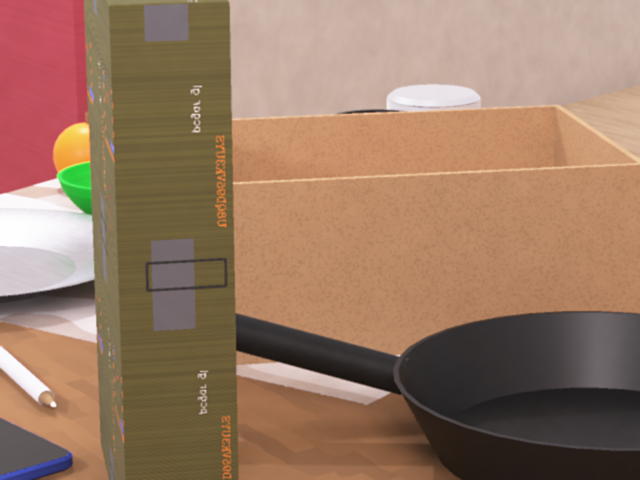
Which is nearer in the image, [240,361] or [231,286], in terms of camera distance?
[231,286]

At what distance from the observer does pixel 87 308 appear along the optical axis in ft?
4.65

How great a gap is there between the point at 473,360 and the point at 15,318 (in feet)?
1.16

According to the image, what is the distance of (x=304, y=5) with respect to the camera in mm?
5167

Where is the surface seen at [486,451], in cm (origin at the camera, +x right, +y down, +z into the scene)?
(8.8, 11.1, 106.0)

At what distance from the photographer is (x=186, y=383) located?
0.97 metres

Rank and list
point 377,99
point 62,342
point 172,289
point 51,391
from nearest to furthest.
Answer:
1. point 172,289
2. point 51,391
3. point 62,342
4. point 377,99

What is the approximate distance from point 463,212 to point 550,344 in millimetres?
110

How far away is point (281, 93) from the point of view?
515.8 centimetres

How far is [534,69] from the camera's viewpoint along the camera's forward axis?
598.3 cm

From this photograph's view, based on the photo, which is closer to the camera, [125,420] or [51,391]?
[125,420]

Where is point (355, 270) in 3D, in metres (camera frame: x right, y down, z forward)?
(0.023, 0.020, 1.294)

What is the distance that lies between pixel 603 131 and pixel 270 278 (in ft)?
14.98

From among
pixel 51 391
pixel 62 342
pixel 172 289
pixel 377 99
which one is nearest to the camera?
pixel 172 289

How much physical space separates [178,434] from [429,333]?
36.6 centimetres

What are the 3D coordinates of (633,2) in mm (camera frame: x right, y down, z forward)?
(986, -747, 6325)

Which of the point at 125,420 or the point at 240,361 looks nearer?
the point at 125,420

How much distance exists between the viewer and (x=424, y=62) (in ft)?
18.31

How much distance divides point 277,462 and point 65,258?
44.6 cm

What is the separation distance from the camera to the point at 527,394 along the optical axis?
122.7cm

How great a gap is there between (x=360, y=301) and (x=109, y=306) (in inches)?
12.05

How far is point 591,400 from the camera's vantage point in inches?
47.87

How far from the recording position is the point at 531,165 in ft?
4.93
